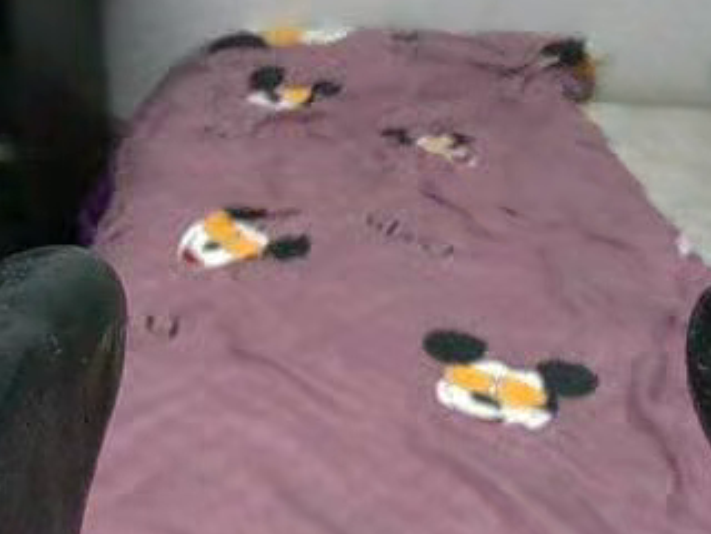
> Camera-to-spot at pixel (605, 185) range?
about 104.0 cm
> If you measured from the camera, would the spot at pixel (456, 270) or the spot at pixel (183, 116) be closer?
the spot at pixel (456, 270)
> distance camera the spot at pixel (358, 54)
about 128.4 cm
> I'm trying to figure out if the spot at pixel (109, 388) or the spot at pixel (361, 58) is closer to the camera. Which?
the spot at pixel (109, 388)
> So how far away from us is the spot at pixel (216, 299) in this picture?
about 79.5 cm
